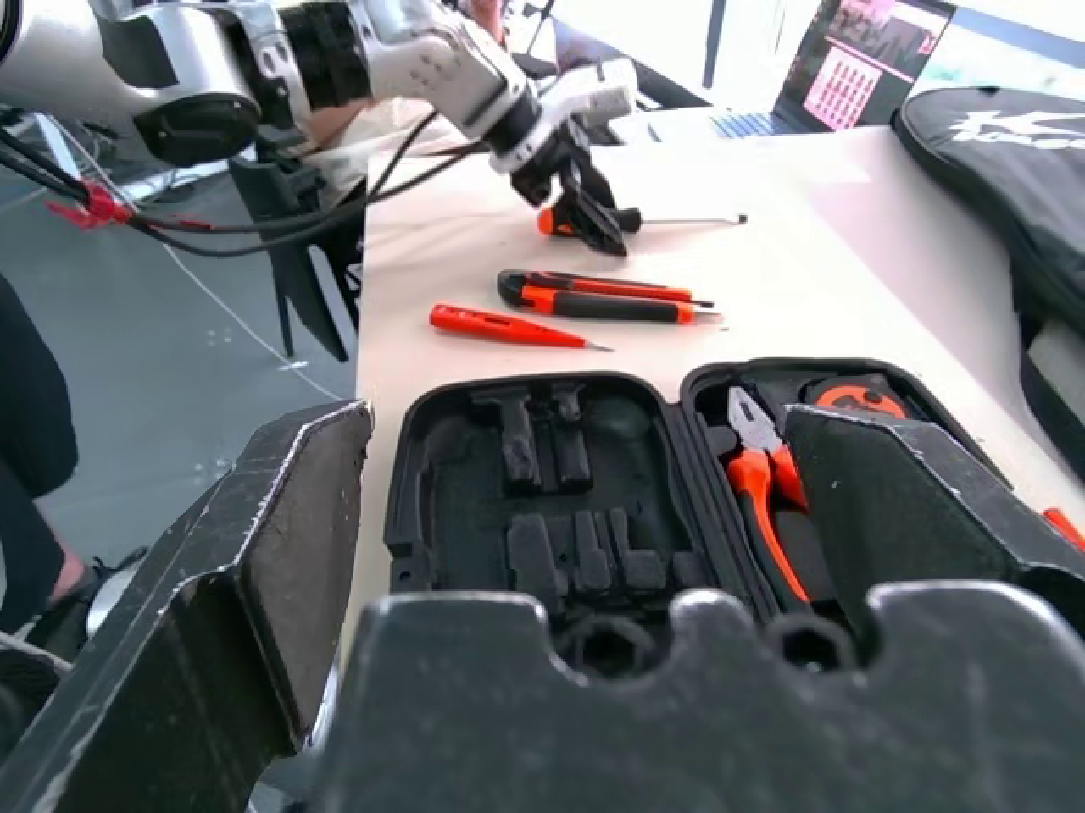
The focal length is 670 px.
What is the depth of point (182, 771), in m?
0.057
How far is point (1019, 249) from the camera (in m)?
0.477
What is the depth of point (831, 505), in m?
0.091
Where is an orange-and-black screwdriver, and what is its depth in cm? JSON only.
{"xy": [545, 292], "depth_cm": 45.9}
